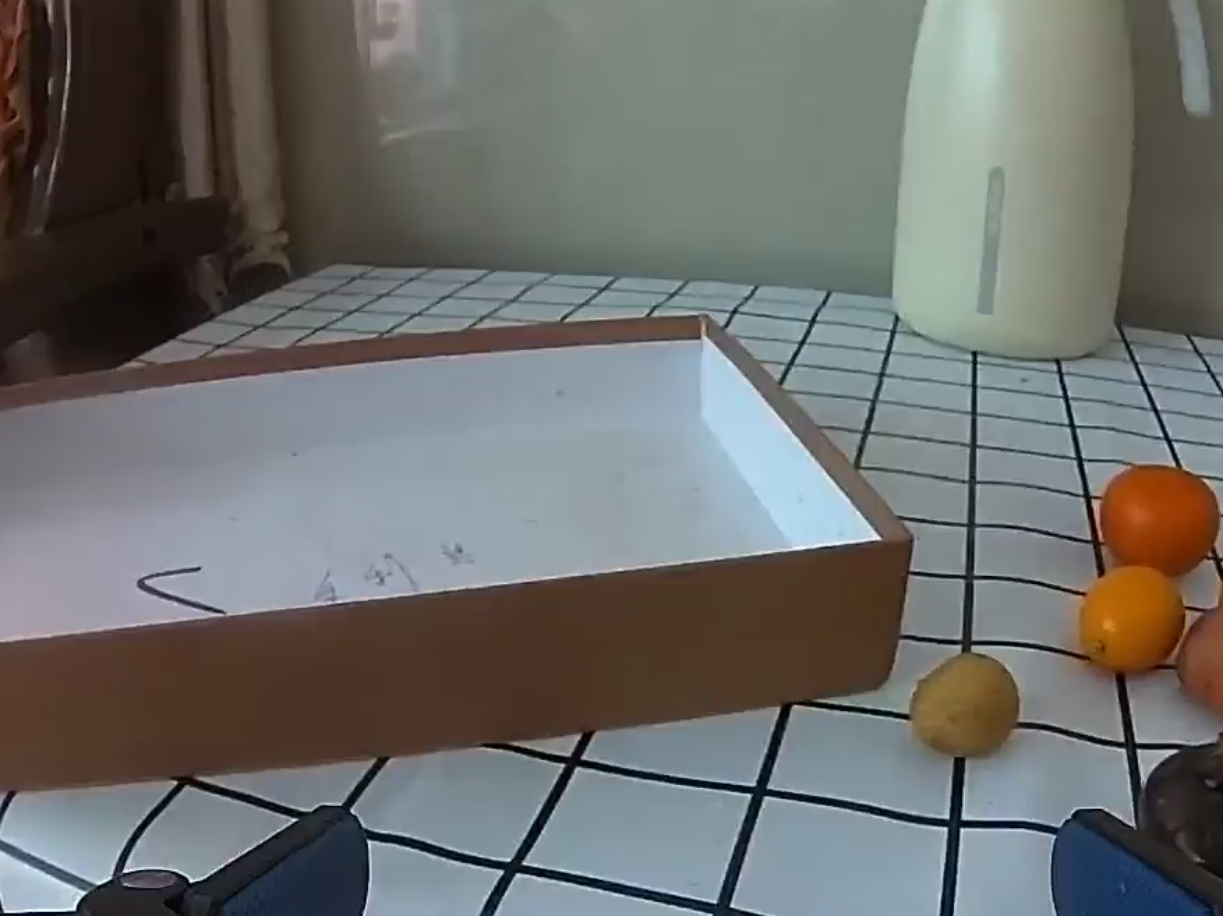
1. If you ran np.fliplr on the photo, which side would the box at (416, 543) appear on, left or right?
right
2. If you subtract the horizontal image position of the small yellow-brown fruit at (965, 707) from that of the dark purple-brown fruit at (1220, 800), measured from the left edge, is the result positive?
yes
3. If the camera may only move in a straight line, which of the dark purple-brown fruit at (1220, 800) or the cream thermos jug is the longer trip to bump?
the cream thermos jug
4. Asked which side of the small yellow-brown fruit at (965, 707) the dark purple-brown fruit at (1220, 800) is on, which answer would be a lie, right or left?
left
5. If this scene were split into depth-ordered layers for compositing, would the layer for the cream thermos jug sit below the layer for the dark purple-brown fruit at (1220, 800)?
yes
